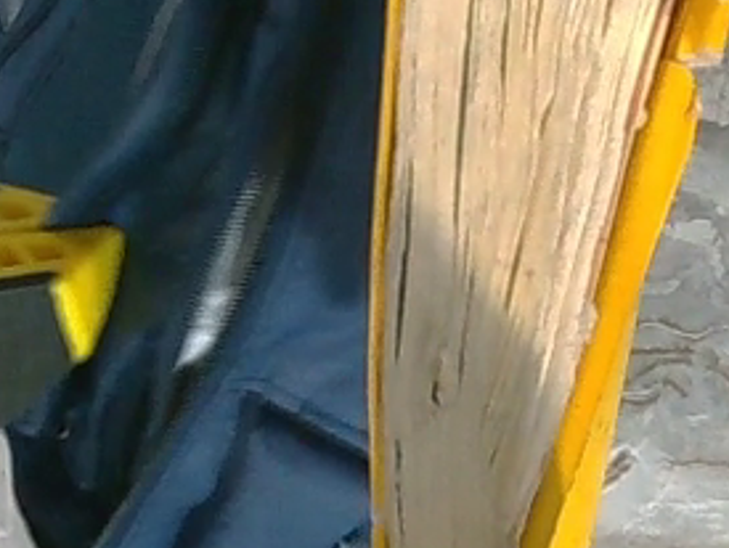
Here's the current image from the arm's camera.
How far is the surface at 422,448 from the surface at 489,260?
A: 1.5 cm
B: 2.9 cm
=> A
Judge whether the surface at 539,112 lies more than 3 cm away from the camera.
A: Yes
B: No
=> A
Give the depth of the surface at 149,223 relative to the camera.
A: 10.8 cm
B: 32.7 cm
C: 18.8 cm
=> B
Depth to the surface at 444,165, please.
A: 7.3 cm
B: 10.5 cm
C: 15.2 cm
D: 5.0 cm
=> A
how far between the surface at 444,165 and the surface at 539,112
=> 0.8 cm
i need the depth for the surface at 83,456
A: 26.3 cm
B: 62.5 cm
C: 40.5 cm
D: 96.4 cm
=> C
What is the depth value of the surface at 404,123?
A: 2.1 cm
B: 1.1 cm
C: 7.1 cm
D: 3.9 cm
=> C
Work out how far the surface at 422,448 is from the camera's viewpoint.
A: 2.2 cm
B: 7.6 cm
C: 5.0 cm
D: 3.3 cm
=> B
